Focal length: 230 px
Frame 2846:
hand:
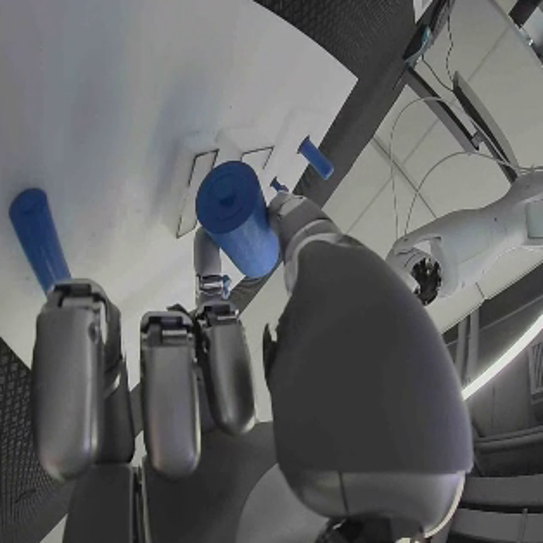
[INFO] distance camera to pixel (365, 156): 1.383 metres
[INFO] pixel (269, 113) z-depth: 0.159 metres
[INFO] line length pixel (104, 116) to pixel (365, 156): 1.575 metres
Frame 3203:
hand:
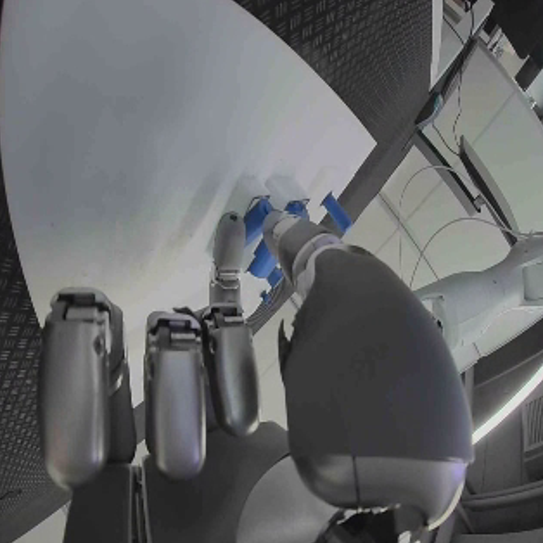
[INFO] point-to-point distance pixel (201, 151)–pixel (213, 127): 0.010 metres
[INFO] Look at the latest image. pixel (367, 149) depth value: 0.293 metres
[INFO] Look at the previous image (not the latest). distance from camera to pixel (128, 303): 0.165 metres
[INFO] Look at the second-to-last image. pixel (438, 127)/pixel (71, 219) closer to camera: pixel (71, 219)
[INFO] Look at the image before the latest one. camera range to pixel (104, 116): 0.065 metres
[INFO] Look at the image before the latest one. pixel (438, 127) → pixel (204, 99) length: 1.519 metres
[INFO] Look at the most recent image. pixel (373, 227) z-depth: 1.509 metres
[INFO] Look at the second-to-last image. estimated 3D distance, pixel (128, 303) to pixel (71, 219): 0.102 metres
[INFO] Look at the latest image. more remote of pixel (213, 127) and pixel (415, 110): pixel (415, 110)
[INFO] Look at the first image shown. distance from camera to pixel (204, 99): 0.102 metres
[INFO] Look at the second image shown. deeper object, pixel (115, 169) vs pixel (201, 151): pixel (201, 151)
